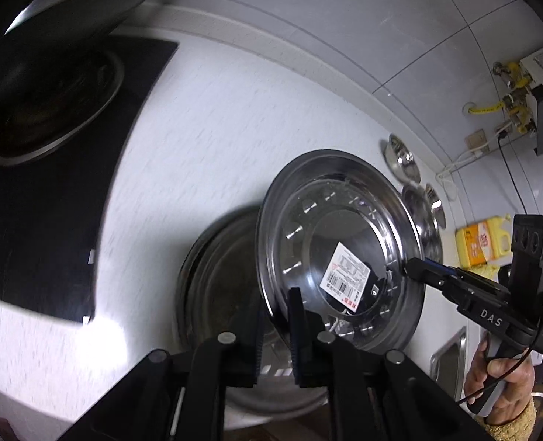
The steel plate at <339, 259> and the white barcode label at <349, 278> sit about 1.7 cm from each other.
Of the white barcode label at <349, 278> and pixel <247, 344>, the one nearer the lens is pixel <247, 344>.
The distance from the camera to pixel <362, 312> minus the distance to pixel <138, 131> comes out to -3.7 cm.
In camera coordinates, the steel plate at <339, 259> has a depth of 16.3 cm.
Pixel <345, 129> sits 39.3 cm from the camera.
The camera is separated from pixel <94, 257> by 14.0 cm.
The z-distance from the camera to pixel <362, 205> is 18.7 cm.
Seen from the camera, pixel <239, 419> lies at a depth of 14.6 cm.
